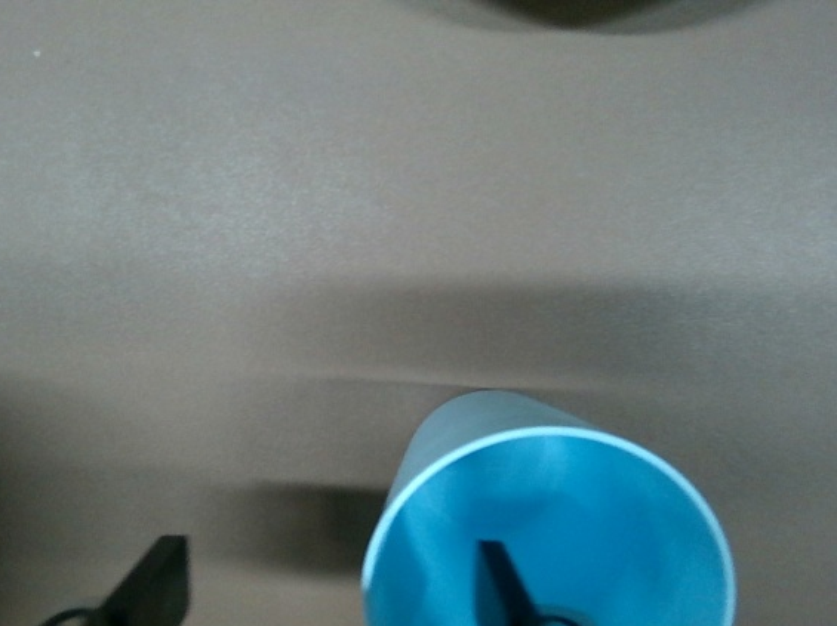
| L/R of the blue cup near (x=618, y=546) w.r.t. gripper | Right |
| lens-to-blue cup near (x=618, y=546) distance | 16 cm |
